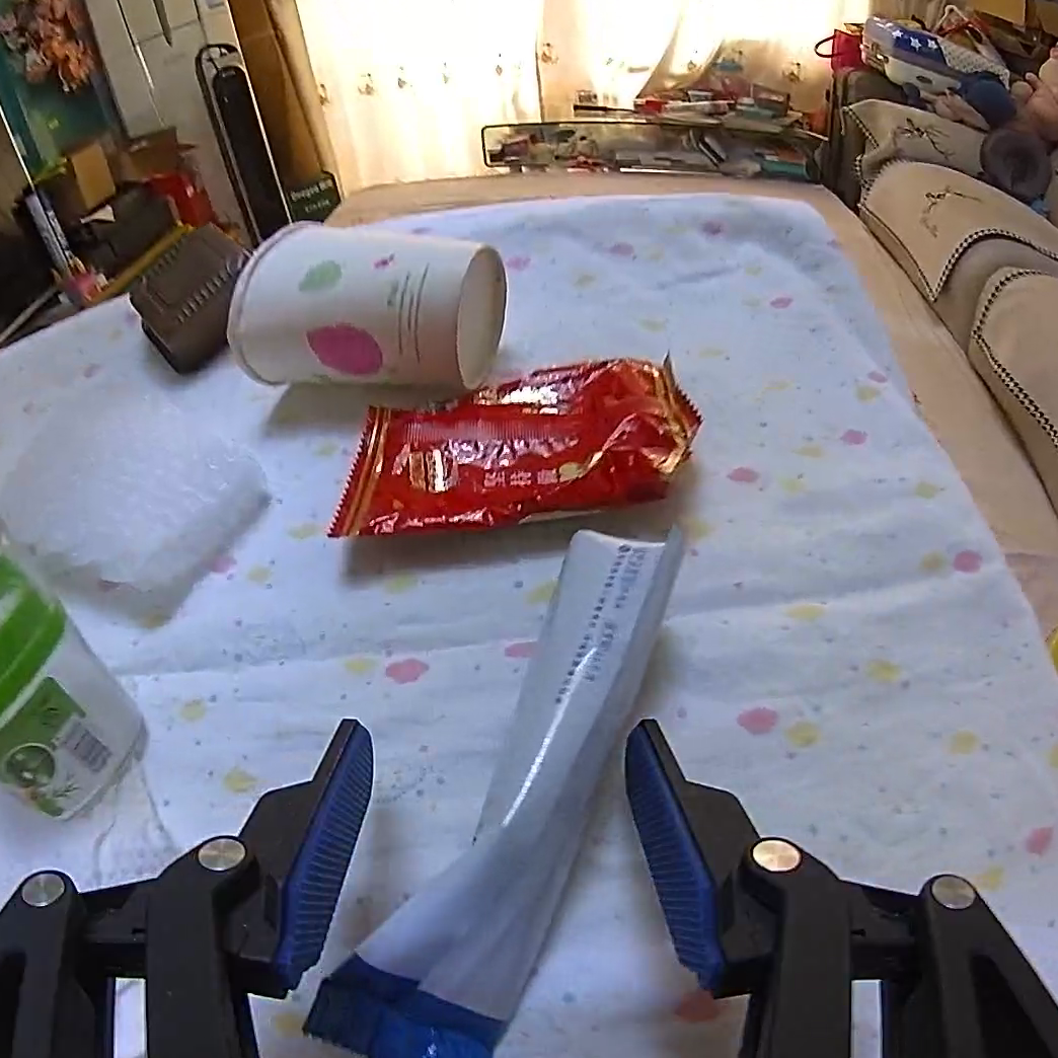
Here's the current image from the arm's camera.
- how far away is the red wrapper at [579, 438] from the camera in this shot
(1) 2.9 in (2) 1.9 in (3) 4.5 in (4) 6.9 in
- (4) 6.9 in
